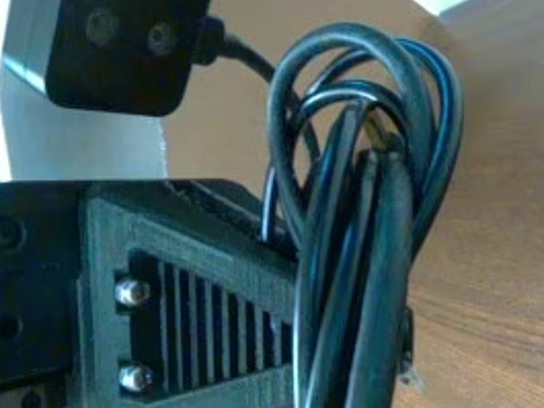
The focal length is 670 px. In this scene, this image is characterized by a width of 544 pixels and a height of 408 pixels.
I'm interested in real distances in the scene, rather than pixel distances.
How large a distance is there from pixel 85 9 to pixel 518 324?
0.354m

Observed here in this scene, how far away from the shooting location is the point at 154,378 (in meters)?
0.161

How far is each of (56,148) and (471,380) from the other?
343 mm

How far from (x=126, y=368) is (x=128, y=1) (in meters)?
0.091

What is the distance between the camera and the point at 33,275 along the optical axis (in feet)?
0.534

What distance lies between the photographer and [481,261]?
1.667 ft

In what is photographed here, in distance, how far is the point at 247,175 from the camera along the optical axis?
91.1 cm

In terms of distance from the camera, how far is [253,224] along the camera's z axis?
165 millimetres

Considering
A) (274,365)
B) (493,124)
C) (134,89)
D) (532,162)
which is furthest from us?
(493,124)

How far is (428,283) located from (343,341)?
1.630ft

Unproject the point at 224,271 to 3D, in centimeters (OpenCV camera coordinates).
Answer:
(-1.0, 1.5, 14.6)

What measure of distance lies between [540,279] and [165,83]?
13.03 inches

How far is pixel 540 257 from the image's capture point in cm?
44.6

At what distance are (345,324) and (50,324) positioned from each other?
0.107 metres

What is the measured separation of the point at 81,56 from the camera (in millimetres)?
169

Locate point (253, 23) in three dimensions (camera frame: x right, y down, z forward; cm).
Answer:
(-2.2, -23.6, 90.0)

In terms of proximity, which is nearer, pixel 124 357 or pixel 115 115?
pixel 124 357

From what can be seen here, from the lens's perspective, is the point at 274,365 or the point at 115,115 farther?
the point at 115,115

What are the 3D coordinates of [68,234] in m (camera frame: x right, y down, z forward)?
(-0.049, 0.008, 0.165)

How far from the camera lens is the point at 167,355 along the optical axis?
6.37 inches

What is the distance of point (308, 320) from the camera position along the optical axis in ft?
0.278

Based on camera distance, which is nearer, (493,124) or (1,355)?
(1,355)

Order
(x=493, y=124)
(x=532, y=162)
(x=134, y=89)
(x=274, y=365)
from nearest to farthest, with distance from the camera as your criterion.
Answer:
(x=274, y=365)
(x=134, y=89)
(x=532, y=162)
(x=493, y=124)
